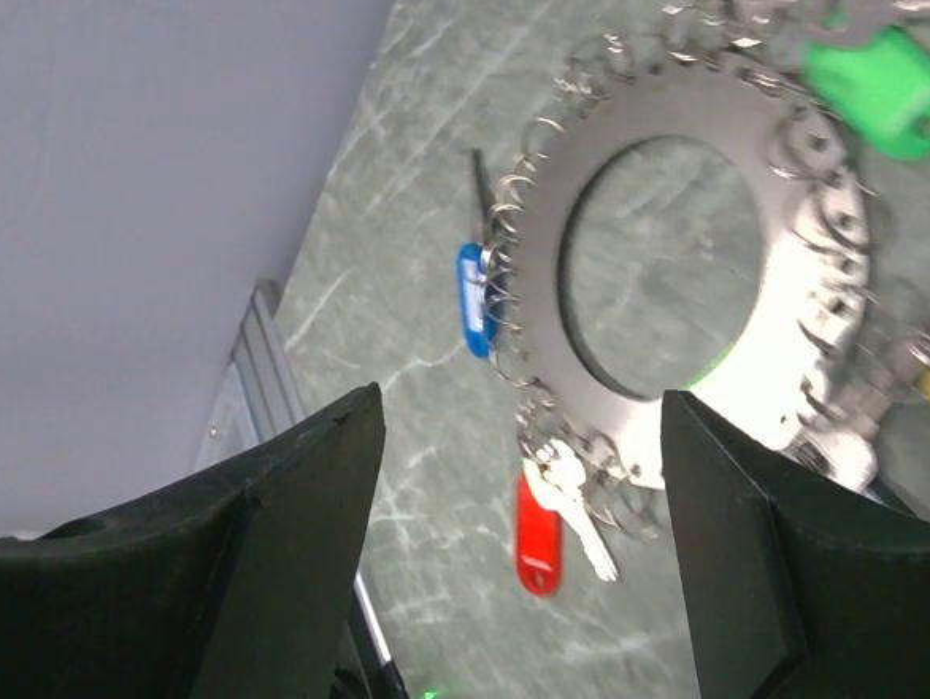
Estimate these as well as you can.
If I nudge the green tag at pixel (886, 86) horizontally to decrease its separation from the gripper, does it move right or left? left
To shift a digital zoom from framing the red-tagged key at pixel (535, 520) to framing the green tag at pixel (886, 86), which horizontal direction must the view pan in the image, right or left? right
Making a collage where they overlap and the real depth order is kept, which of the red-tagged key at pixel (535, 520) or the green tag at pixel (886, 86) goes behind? the red-tagged key
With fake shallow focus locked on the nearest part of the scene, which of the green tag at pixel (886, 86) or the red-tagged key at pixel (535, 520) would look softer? the red-tagged key
